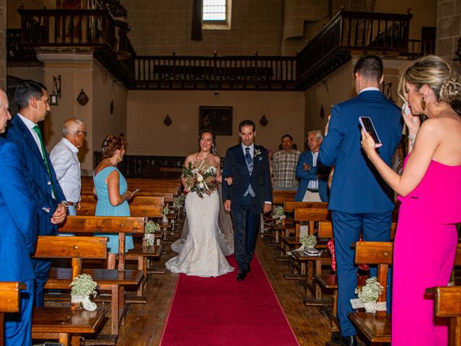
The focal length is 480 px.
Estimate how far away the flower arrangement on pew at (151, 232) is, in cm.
587.1
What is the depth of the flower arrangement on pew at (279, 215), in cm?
800.8
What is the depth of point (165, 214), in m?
8.09
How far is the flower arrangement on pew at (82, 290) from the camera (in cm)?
322.5
